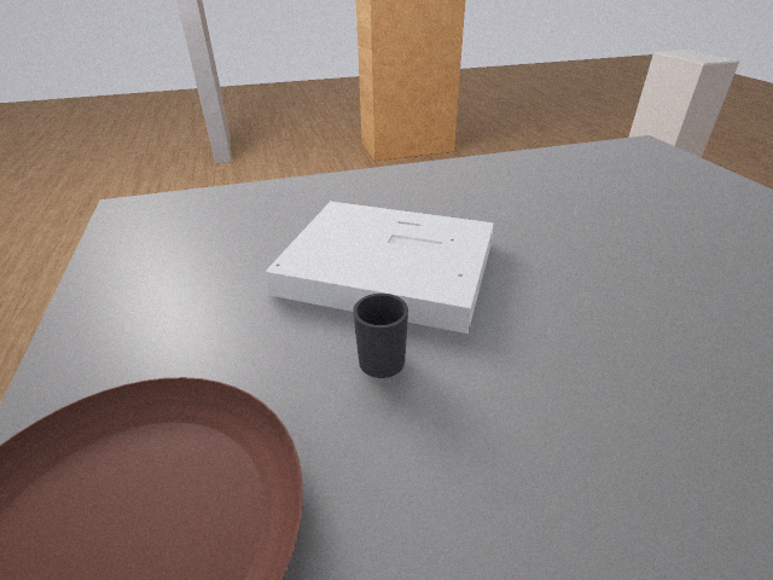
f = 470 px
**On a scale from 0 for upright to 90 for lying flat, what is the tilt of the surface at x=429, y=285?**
90 degrees.

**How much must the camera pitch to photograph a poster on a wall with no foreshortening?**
36 degrees.

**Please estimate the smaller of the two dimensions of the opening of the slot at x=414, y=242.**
0.019 m.

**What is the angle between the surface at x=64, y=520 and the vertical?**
90 degrees.

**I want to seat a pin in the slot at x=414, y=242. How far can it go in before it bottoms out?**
0.003 m.

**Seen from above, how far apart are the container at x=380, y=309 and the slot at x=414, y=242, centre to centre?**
0.156 m.

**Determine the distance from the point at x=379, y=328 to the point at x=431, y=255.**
0.158 m.

